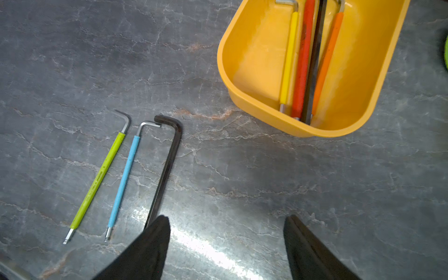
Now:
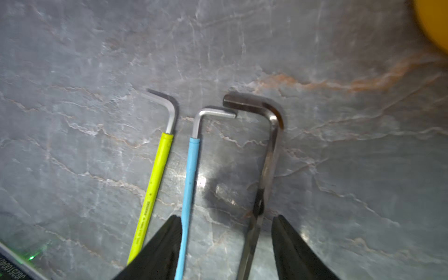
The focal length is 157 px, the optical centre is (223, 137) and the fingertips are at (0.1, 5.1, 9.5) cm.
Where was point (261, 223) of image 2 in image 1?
[166, 182]
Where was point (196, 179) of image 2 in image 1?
[134, 159]
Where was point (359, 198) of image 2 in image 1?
[213, 167]
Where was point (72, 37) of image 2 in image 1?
[74, 78]
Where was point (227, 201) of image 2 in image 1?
[150, 171]
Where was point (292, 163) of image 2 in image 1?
[185, 150]
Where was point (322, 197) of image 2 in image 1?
[197, 167]
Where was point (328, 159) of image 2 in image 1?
[201, 148]
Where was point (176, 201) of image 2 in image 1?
[119, 173]
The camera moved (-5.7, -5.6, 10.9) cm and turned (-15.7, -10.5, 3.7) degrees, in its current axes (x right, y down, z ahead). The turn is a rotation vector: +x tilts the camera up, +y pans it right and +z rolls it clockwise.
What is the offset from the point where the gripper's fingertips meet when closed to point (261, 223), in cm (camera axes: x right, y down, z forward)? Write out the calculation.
Same point in image 1: (166, 182)
Lens distortion: small
Corrected for the turn = (166, 182) rotated by (15.7, 10.5, -3.7) degrees = (200, 139)
Disparity in y = 139 - 223 = -84 px
Pixels from centre = 139 - 137 = 2 px
Depth = (focal length · move down - pixels from centre · move ahead) / disparity = (157 · (-5.6) - 2 · 10.9) / (-84) = (-879.2 - 21.8) / (-84) = -901 / (-84) = 10.7 cm
Right of the camera ≈ 2.6 cm
Down from the camera ≈ 5.5 cm
Offset = (right, down, depth) - fingertips = (2.6, 5.5, 10.7) - (0.1, 5.1, 9.5) = (2.5, 0.4, 1.2) cm
Between the fingers? maybe
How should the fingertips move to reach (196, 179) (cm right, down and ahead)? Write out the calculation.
Same point in image 1: (134, 159)
Lens distortion: small
Corrected for the turn = (134, 159) rotated by (15.7, 10.5, -3.7) degrees = (169, 120)
Disparity in y = 120 - 179 = -59 px
Pixels from centre = 120 - 137 = -17 px
Depth = (focal length · move down - pixels from centre · move ahead) / disparity = (157 · (-5.6) - (-17) · 10.9) / (-59) = (-879.2 - (-185.3)) / (-59) = -693.9 / (-59) = 11.8 cm
Right of the camera ≈ -2.0 cm
Down from the camera ≈ 2.9 cm
Offset = (right, down, depth) - fingertips = (-2.0, 2.9, 11.8) - (0.1, 5.1, 9.5) = (-2.1, -2.2, 2.3) cm
Between the fingers? no
